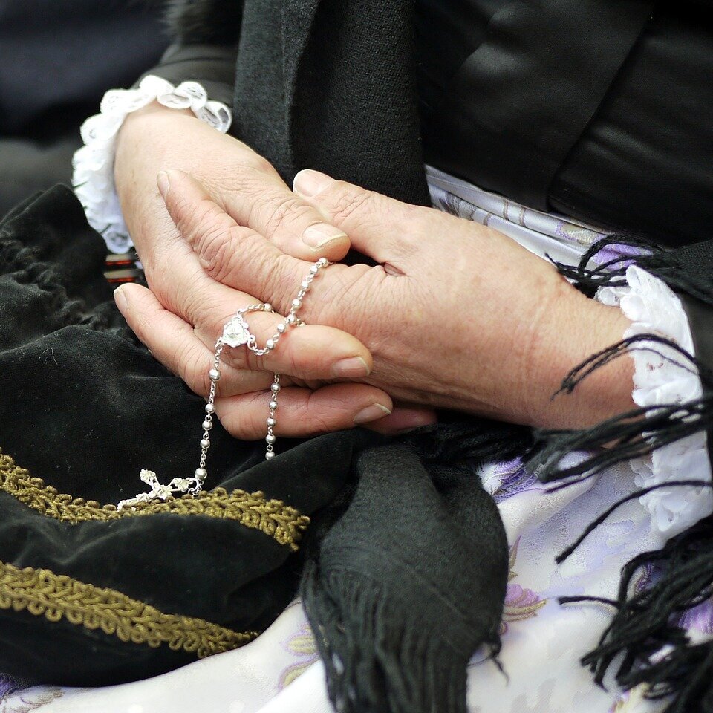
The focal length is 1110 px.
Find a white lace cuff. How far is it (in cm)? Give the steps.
Location: (105, 148)
Edges: (84, 209), (182, 82)
Size in the image = √((182 - 84)² + (209 - 82)²) = 160 px
Actual size ≈ 6.3 cm
Depth = focal length · actual size / size in the image = 1110 · 6.3 / 160 = 43.7 cm
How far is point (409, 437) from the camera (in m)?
0.35
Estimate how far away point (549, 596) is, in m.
0.33
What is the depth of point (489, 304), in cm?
33.5
